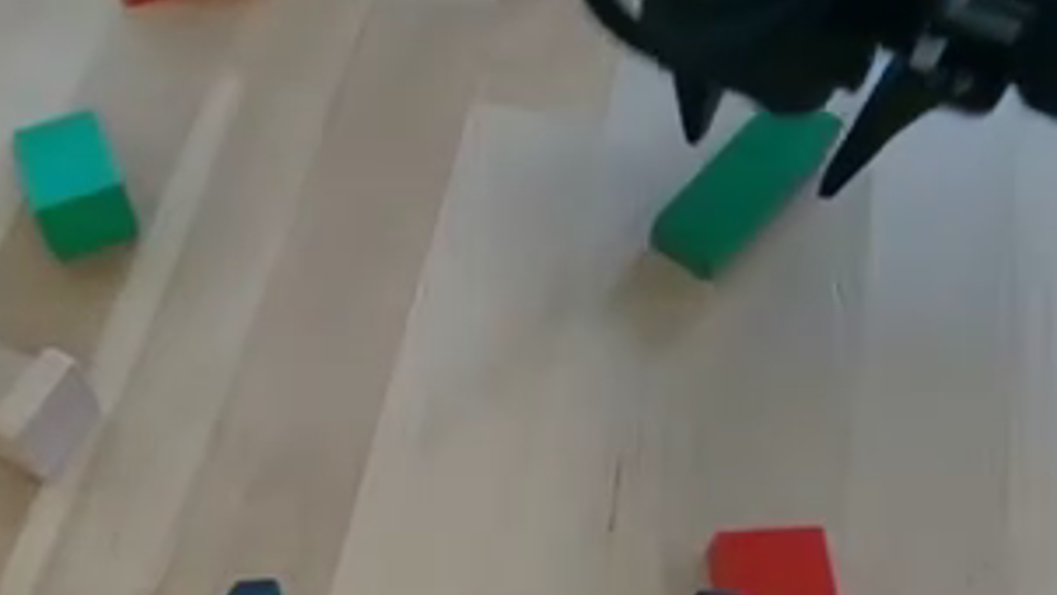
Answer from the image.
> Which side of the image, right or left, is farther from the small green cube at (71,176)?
Right.
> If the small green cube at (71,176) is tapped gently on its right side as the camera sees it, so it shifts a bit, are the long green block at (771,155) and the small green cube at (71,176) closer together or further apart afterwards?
Further apart.
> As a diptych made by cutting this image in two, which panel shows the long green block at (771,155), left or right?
Right.
